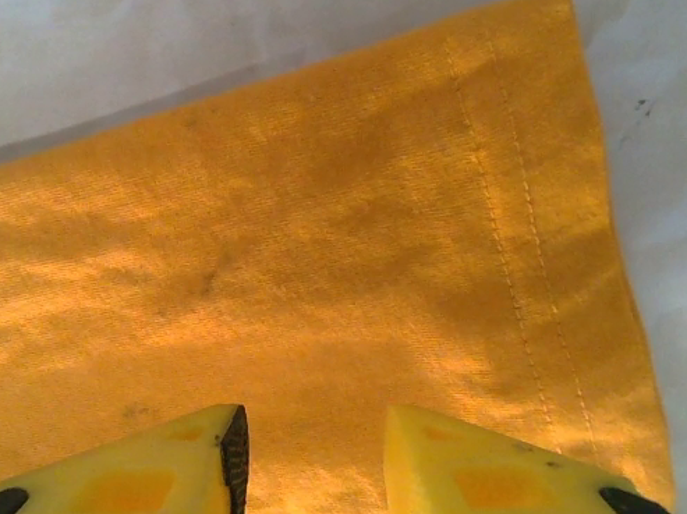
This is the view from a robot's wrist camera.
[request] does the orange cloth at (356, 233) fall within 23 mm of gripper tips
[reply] no
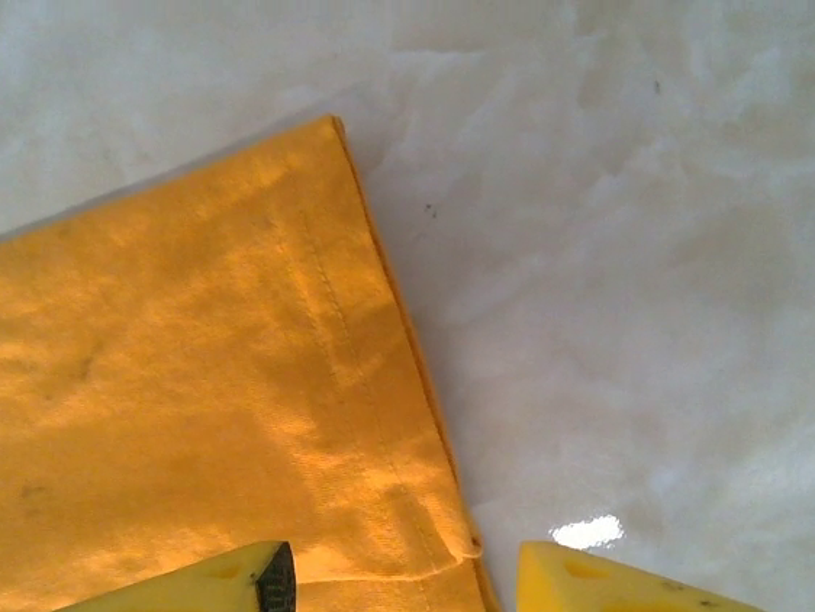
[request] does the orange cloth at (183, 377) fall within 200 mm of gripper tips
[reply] yes
